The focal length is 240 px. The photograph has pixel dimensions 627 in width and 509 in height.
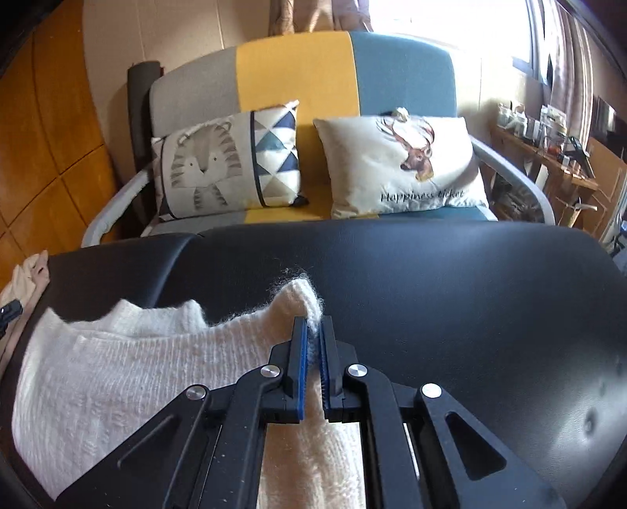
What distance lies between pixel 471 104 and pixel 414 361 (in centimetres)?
123.8

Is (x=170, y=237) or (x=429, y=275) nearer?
(x=429, y=275)

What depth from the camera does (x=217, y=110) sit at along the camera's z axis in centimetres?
64.3

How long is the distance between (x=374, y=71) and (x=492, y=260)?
690mm

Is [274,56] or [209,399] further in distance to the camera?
[274,56]

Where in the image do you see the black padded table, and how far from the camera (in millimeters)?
[450, 298], 216 millimeters

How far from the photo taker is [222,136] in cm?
60.8

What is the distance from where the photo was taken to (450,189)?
1.944 feet

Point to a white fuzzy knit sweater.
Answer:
(129, 363)

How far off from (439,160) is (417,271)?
508mm

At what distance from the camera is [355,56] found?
0.546 meters

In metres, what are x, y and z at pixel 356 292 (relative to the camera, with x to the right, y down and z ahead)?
(0.047, 0.031, 0.236)

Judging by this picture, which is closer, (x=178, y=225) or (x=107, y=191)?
(x=178, y=225)

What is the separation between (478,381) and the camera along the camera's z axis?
151 millimetres

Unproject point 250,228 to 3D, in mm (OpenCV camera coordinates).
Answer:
(-80, -45, 325)

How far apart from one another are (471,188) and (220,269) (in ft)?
2.359

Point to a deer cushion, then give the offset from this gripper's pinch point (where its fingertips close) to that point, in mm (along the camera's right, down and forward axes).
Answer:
[404,159], offset (256, -309, 443)

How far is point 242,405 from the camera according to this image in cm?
6.1

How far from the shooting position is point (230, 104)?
2.076 ft

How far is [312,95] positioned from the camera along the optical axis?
2.028ft

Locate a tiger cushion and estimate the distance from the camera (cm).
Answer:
(227, 159), 62.4 cm
